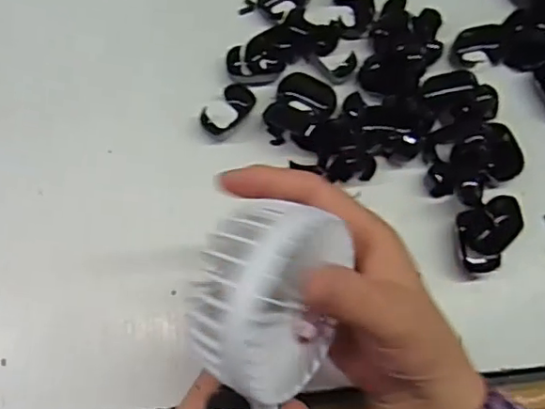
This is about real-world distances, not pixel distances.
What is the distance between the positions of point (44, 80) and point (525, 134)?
0.36m

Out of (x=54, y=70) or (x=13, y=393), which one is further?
(x=54, y=70)

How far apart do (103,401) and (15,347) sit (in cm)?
6.8

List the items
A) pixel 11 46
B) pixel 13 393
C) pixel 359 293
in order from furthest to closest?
1. pixel 11 46
2. pixel 13 393
3. pixel 359 293

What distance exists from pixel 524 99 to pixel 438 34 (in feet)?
0.26

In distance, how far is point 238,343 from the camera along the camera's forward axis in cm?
22.6

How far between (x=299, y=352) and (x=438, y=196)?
20.7cm

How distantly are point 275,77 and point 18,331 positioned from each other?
0.828 feet

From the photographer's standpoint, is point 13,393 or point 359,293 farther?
point 13,393

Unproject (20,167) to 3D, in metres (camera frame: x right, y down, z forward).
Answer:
(-0.181, -0.026, 0.397)

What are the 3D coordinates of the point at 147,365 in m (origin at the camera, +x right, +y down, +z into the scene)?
(-0.080, 0.102, 0.359)

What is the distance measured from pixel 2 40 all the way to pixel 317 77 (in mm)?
242

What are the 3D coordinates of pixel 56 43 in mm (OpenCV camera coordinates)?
(-170, -126, 439)

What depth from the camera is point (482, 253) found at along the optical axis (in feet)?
1.35

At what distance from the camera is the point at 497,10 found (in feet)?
1.55

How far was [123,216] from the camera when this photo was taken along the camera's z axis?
394 millimetres

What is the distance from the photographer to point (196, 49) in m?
0.45

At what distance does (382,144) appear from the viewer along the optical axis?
41.5 centimetres

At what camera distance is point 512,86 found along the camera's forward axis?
0.47 m

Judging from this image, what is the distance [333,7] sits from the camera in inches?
18.24

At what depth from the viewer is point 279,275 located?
226 mm

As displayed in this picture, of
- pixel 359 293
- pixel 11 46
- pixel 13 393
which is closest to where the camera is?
pixel 359 293
